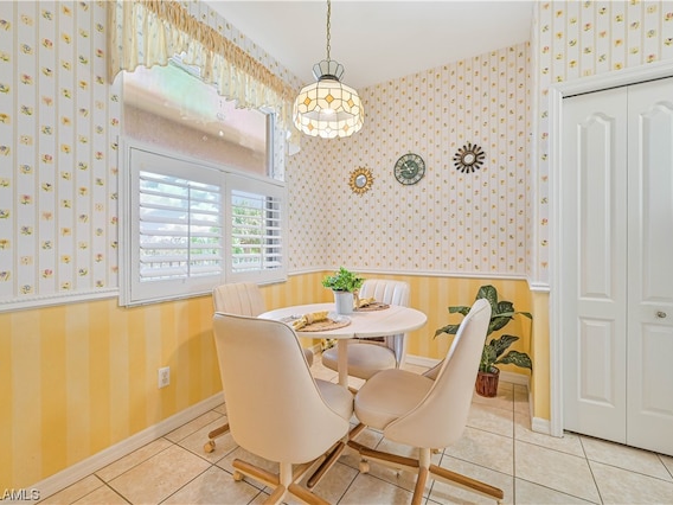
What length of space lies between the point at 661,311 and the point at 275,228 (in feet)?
9.00

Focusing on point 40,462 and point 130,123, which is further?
point 130,123

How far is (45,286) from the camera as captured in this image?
4.83ft

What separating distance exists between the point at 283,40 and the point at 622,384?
349cm

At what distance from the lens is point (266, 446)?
118cm

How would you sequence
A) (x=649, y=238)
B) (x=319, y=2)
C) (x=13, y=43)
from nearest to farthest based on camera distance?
(x=13, y=43) < (x=649, y=238) < (x=319, y=2)

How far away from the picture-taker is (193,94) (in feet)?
7.65

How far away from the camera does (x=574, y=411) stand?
75.1 inches

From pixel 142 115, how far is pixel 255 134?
1.05 meters

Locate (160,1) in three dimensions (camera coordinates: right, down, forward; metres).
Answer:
(-1.08, -1.54, 1.88)

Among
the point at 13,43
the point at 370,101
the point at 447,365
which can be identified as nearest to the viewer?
the point at 447,365

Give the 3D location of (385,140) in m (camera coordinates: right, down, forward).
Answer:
(0.54, -1.22, 3.30)

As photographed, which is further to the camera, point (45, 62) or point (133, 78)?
point (133, 78)

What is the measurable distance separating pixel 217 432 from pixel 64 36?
2278 mm

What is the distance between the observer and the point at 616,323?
181 cm

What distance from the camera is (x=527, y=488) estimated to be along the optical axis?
147 cm

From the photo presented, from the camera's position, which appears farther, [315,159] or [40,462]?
[315,159]

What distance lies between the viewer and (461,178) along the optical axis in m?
2.90

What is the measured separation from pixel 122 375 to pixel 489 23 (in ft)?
11.8

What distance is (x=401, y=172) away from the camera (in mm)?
3199

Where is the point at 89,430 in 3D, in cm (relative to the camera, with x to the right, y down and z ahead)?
(-131, 94, 162)

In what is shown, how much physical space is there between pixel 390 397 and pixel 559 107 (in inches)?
79.9

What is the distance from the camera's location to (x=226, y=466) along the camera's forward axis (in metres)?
1.66
